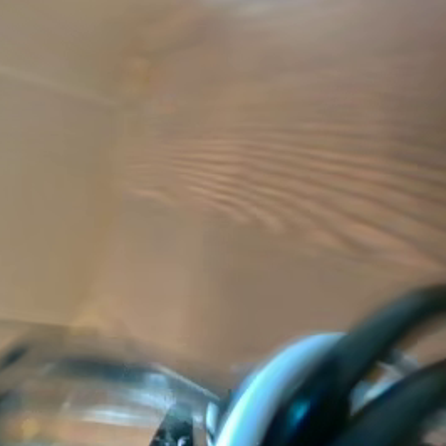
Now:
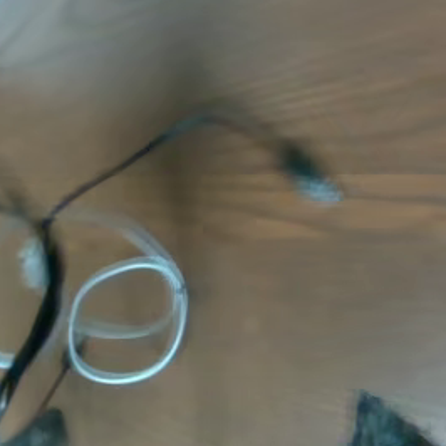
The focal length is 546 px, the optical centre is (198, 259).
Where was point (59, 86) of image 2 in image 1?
[342, 28]
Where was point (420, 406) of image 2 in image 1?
out of view
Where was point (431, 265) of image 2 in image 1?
out of view
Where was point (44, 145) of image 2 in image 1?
[304, 101]
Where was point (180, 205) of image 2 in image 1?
out of view
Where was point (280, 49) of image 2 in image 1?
out of view
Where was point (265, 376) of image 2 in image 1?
out of view
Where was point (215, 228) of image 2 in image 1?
out of view
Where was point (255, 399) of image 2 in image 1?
out of view
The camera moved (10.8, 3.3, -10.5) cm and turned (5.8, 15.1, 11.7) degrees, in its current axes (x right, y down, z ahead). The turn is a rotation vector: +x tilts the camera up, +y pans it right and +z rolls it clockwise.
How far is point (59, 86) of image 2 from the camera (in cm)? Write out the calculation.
In image 1: (342, 28)
Lens distortion: small
Without the rotation = (342, 28) rotated by (-5.8, -15.1, -11.7) degrees = (152, 86)
Disparity in x = 152 − 59 = 93 px
Pixels from centre = 152 − 198 = -46 px
Depth = (focal length × move right − pixels from centre × move ahead) ÷ disparity = (546 × 10.8 − (-46) × (-10.5)) ÷ 93 = (5896.8 − 483) ÷ 93 = 5413.8 ÷ 93 = 58.2 cm
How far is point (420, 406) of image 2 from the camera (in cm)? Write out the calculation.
In image 1: out of view, so can't triangulate
Depth ≈ 26.4 cm
